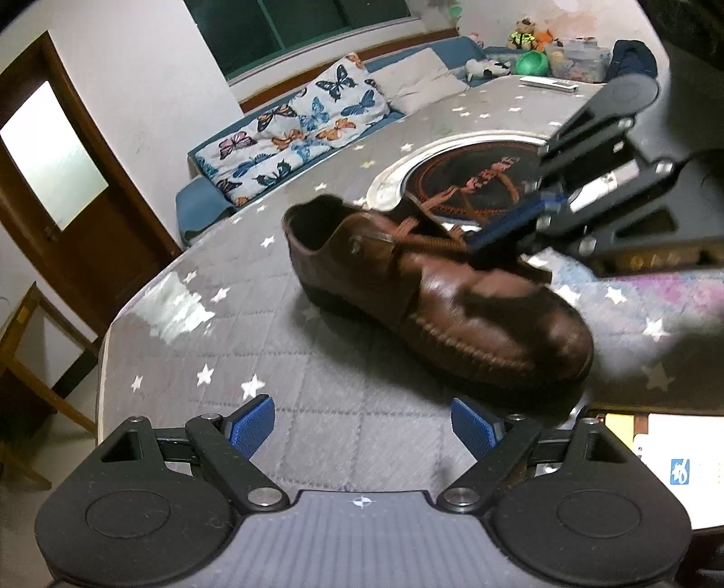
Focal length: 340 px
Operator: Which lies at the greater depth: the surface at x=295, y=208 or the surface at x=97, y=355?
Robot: The surface at x=97, y=355.
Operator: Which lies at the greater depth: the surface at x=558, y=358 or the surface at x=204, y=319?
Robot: The surface at x=204, y=319.
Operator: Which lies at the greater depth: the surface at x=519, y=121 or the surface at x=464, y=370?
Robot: The surface at x=519, y=121.
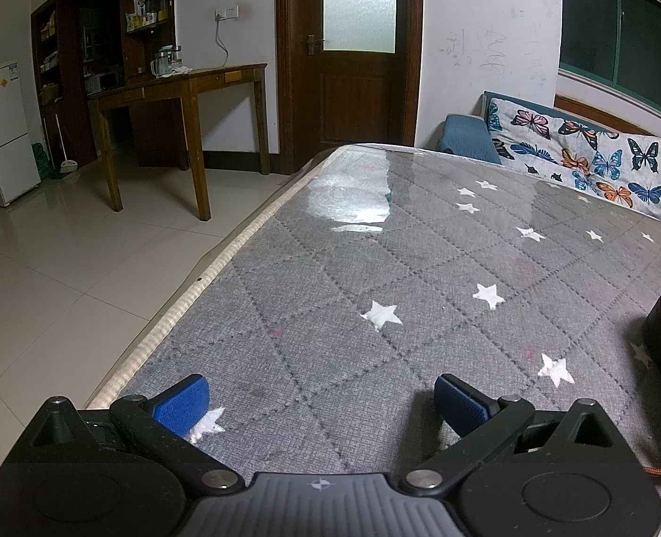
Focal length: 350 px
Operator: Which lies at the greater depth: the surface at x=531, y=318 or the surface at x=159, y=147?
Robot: The surface at x=159, y=147.
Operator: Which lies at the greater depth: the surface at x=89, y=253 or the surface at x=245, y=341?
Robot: The surface at x=89, y=253.
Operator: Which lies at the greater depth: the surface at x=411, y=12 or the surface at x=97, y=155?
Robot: The surface at x=97, y=155.
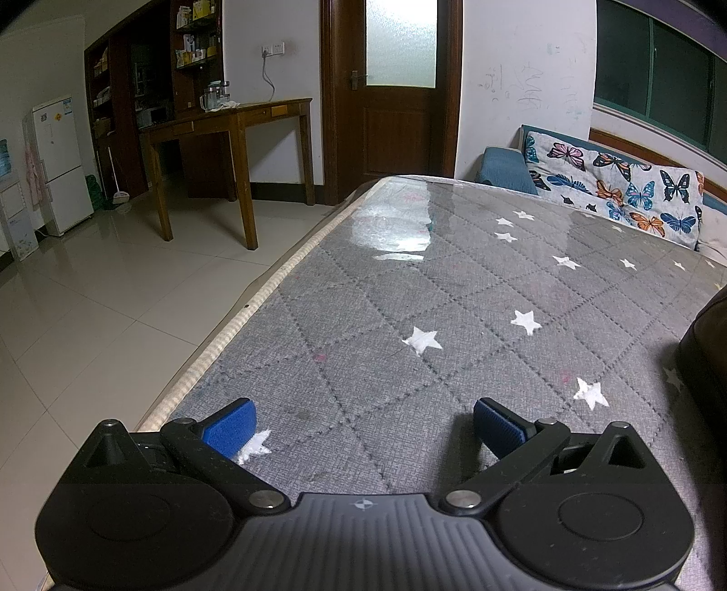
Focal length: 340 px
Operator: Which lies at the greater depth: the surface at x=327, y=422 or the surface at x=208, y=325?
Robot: The surface at x=208, y=325.
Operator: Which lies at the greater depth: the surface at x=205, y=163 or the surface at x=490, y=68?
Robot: The surface at x=205, y=163.
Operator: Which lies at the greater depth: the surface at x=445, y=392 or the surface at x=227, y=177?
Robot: The surface at x=227, y=177.
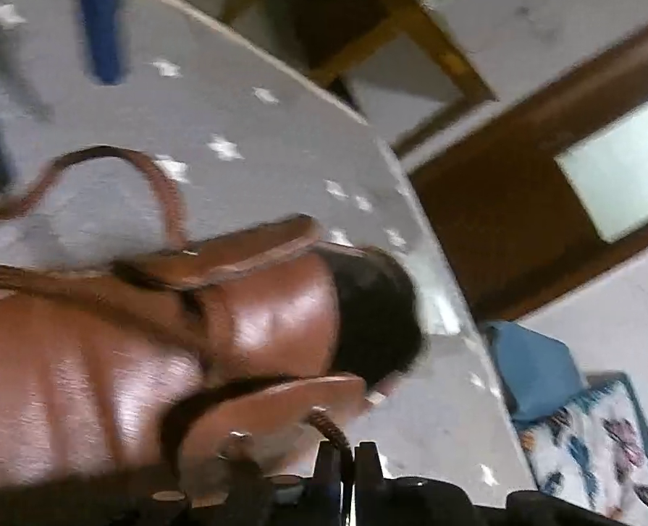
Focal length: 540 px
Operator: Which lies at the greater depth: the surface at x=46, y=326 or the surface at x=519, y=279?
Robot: The surface at x=519, y=279.
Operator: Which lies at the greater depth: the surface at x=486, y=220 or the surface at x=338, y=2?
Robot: The surface at x=338, y=2.
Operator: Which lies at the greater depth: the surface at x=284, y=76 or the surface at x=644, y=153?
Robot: The surface at x=644, y=153.
